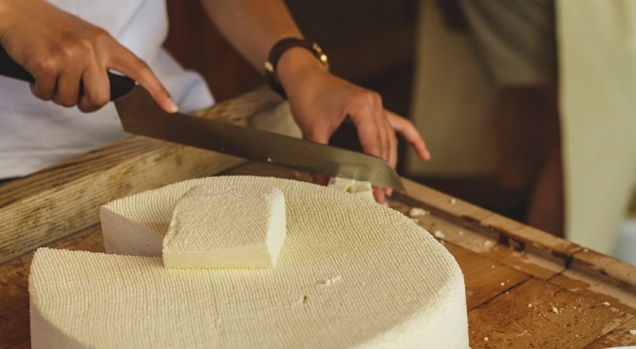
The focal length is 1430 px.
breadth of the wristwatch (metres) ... 0.06
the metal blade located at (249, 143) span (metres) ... 0.28
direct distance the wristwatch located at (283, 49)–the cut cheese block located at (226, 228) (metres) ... 0.41
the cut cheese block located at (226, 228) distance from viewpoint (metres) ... 1.14
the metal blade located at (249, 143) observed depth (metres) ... 1.38
